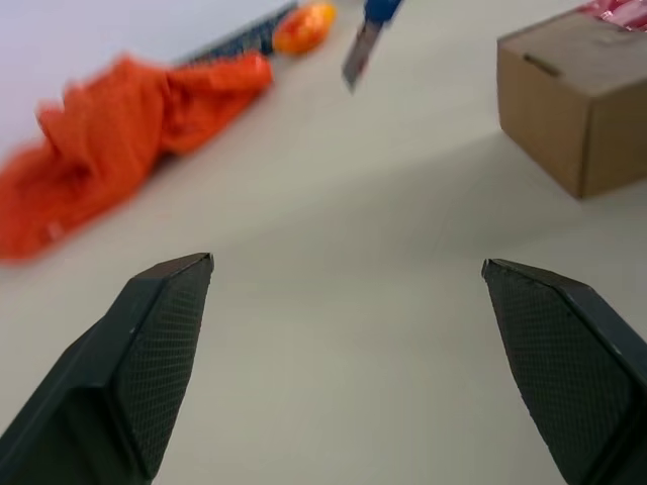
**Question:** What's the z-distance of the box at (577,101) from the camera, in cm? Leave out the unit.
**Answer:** 18.9

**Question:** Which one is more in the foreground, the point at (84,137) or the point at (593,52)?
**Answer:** point at (593,52)

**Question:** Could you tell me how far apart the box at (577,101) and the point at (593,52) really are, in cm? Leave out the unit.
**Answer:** 3.7

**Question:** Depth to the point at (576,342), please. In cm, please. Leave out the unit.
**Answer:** 6.7

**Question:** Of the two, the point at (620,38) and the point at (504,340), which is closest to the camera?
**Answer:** point at (504,340)

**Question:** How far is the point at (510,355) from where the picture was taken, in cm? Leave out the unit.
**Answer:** 9.2

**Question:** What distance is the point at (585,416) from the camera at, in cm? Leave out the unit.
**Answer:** 6.5

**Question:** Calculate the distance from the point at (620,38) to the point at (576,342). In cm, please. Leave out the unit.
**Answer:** 21.4

